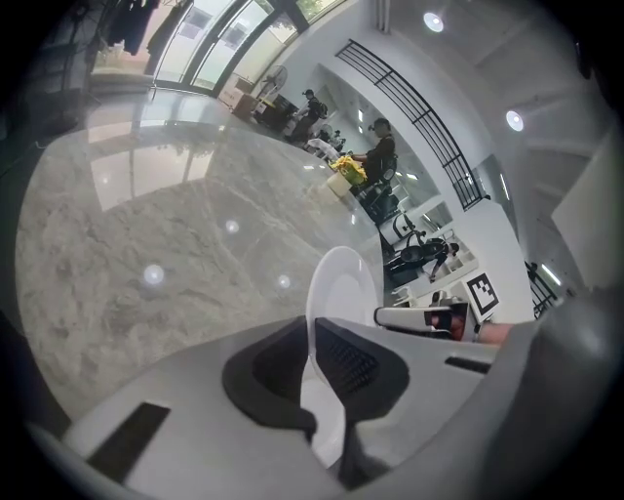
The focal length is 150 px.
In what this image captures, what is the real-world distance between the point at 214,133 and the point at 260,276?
1.194ft

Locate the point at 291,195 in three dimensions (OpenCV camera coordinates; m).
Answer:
(-0.046, -0.122, 0.350)

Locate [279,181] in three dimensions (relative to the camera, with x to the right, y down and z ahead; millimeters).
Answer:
(-76, -161, 349)

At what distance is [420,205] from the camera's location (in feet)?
12.443

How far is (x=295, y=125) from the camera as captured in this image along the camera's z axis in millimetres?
3729

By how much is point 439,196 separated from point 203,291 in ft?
17.592

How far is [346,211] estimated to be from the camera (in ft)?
2.027

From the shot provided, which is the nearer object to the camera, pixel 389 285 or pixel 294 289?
pixel 294 289

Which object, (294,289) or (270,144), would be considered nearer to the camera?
(294,289)

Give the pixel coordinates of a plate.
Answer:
[344,288]

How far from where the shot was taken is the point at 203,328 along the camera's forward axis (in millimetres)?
109

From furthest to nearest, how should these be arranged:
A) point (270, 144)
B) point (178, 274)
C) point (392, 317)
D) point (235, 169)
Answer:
point (270, 144)
point (235, 169)
point (392, 317)
point (178, 274)

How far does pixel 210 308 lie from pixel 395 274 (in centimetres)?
374.0

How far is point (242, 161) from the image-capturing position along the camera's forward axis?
0.936 feet

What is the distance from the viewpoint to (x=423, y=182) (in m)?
3.737

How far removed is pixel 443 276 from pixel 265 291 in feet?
12.270

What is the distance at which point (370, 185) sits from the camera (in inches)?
74.25

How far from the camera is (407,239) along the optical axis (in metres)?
3.613
